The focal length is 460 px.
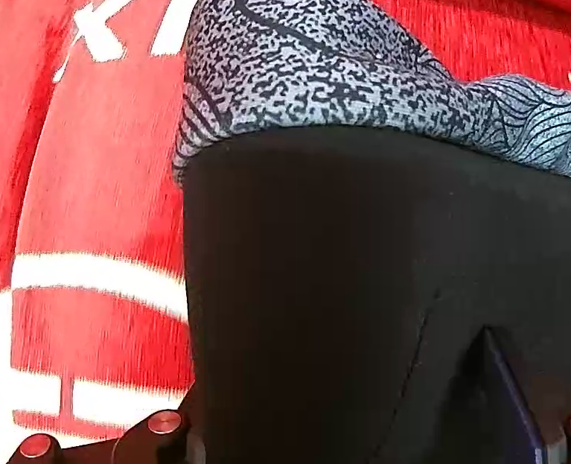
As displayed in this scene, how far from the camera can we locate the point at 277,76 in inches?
4.38

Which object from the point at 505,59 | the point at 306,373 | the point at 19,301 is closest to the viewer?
the point at 306,373

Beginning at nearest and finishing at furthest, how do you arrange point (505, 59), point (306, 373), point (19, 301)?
point (306, 373)
point (19, 301)
point (505, 59)

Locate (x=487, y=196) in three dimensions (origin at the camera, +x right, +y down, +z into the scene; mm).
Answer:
(57, -10, 120)

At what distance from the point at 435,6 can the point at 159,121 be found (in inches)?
7.54

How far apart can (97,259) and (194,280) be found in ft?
0.39

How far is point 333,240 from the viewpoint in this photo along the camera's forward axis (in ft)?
0.35

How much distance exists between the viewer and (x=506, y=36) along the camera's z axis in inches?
10.76

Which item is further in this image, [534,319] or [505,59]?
[505,59]

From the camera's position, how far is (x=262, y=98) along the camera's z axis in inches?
4.34

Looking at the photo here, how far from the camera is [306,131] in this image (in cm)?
11.0

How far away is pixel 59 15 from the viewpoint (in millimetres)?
249

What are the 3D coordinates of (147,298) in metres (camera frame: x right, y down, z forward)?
(-0.066, 0.031, 0.207)

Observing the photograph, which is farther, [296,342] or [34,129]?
[34,129]

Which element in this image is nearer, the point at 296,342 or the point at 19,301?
the point at 296,342

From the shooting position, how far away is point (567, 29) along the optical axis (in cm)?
28.8

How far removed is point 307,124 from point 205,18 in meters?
0.05

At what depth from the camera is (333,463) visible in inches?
4.13

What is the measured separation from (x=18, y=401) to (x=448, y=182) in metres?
0.22

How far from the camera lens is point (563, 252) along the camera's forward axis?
0.415 feet

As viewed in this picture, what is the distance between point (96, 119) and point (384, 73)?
0.17 metres

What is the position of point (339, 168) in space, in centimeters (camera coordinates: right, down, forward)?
(1.3, -1.5, 11.0)
